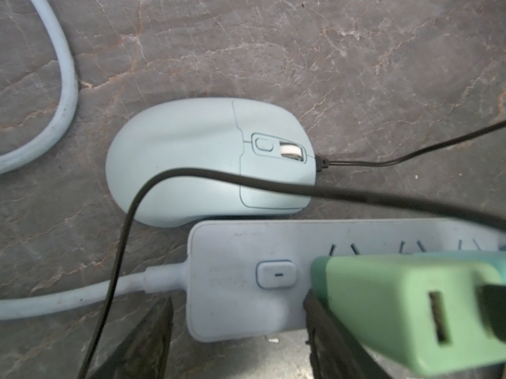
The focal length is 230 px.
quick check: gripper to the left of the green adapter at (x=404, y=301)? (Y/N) Y
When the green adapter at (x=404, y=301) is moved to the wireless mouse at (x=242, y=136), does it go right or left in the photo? left
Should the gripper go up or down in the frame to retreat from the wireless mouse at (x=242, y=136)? down
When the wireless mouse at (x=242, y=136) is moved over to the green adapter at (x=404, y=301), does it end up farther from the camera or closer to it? closer
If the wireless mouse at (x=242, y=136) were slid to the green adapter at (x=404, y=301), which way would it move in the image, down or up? down
